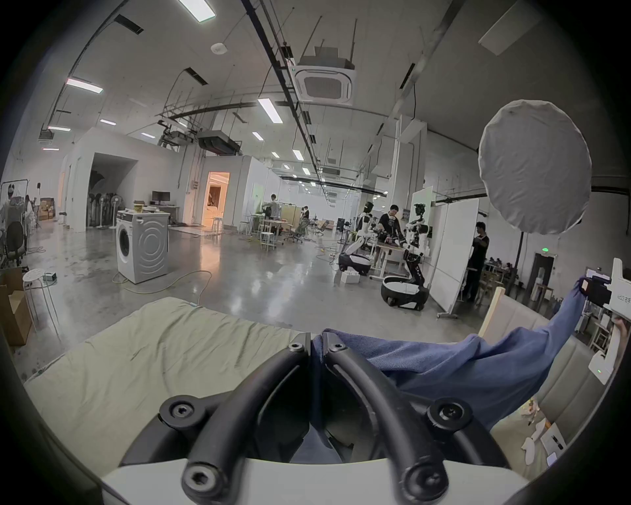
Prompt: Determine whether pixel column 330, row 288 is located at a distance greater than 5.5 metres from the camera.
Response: no

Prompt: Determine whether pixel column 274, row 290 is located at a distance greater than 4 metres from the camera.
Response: no

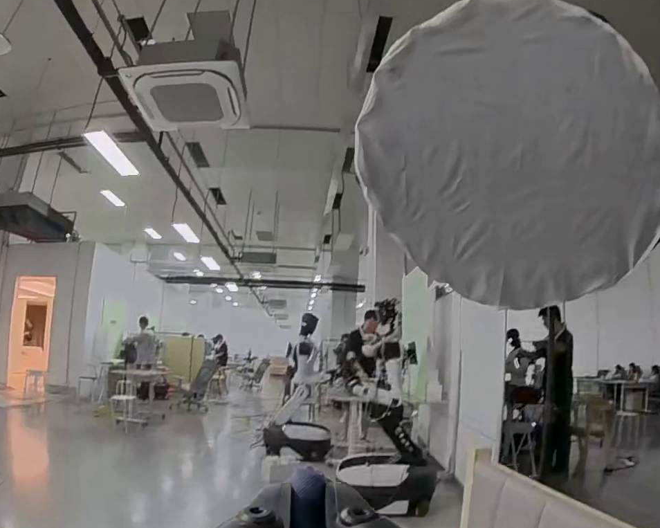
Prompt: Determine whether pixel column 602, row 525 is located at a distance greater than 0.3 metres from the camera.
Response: yes

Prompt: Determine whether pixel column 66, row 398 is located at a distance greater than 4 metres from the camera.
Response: yes

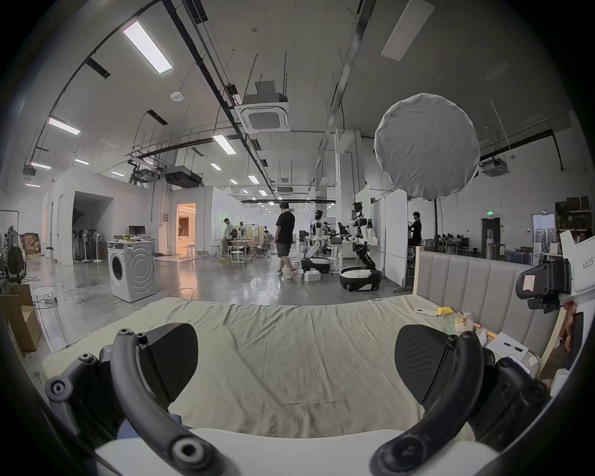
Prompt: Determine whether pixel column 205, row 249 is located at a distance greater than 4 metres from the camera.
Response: yes

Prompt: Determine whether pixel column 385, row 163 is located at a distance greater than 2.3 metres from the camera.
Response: no

